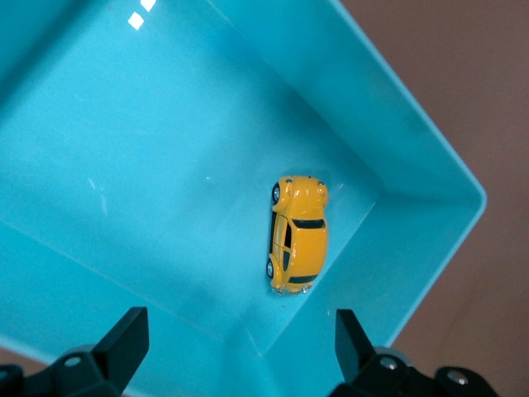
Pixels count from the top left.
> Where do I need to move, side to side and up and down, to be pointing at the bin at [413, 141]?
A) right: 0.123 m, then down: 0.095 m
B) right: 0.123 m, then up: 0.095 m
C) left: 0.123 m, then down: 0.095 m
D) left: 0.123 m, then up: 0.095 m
B
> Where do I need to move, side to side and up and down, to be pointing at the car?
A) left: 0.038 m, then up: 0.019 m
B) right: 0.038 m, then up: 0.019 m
B
